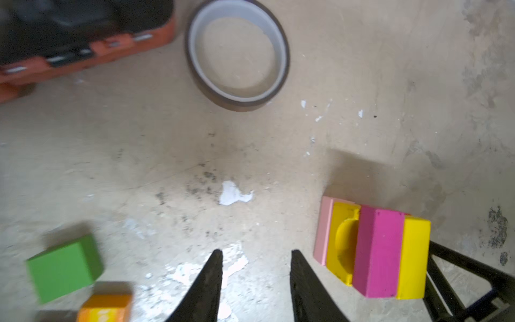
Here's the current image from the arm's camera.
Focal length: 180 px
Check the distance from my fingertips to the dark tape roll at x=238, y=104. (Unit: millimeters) about 113 mm
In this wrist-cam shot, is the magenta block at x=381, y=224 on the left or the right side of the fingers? right
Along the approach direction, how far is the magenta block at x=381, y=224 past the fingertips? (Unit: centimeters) about 3.7 cm
